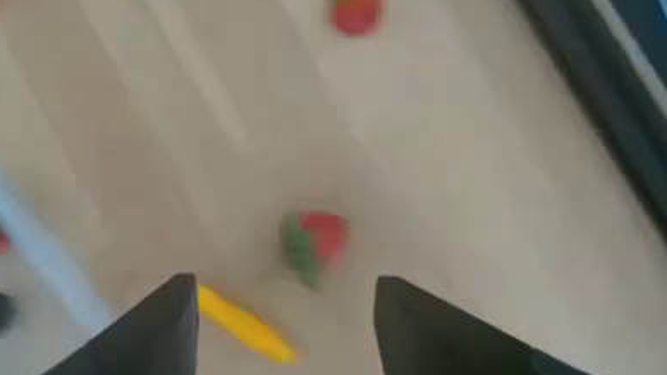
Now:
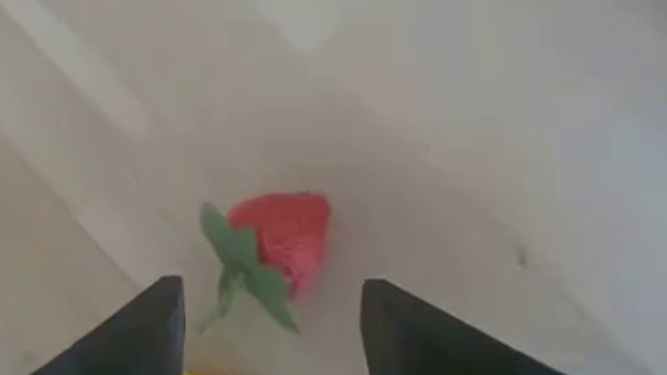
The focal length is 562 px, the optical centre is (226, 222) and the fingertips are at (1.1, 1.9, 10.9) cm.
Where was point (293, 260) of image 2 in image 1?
[327, 252]
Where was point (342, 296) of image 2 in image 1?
[348, 278]
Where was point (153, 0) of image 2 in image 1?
[273, 69]
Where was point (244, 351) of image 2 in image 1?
[274, 299]
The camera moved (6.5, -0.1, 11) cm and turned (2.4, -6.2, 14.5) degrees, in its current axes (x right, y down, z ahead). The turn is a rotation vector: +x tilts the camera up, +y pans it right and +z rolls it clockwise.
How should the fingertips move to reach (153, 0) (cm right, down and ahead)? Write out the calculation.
Same point in image 1: (273, 69)
Lens distortion: small
With the camera's turn undone = (273, 69) rotated by (-2.4, 6.2, -14.5) degrees = (296, 78)
Shift in x = 296 − 153 = 143 px
Pixels from centre = 296 − 226 = 70 px
Depth = (focal length × move right − pixels from centre × move ahead) ÷ shift = (562 × 6.5 − 70 × 11) ÷ 143 = (3653 − 770) ÷ 143 = 2883 ÷ 143 = 20.2 cm
Right of the camera = (x − centre x) × depth ÷ focal length = (153 − 226) × 20.2 ÷ 562 = -2.6 cm
Down from the camera = (y − centre y) × depth ÷ focal length = (0 − 222) × 20.2 ÷ 562 = -8.0 cm
Offset = (right, down, depth) − fingertips = (-2.6, -8.0, 20.2) − (1.1, 1.9, 10.9) = (-3.7, -9.9, 9.3) cm
Between the fingers? no
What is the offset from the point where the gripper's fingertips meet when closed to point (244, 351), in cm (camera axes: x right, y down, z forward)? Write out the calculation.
Same point in image 1: (274, 299)
Lens distortion: small
With the camera's turn undone = (274, 299) rotated by (-2.4, 6.2, -14.5) degrees = (357, 302)
Shift in x = 357 − 244 = 113 px
Pixels from centre = 357 − 226 = 131 px
Depth = (focal length × move right − pixels from centre × move ahead) ÷ shift = (562 × 6.5 − 131 × 11) ÷ 113 = (3653 − 1441) ÷ 113 = 2212 ÷ 113 = 19.6 cm
Right of the camera = (x − centre x) × depth ÷ focal length = (244 − 226) × 19.6 ÷ 562 = 0.6 cm
Down from the camera = (y − centre y) × depth ÷ focal length = (351 − 222) × 19.6 ÷ 562 = 4.5 cm
Offset = (right, down, depth) − fingertips = (0.6, 4.5, 19.6) − (1.1, 1.9, 10.9) = (-0.5, 2.6, 8.7) cm
Between the fingers? no
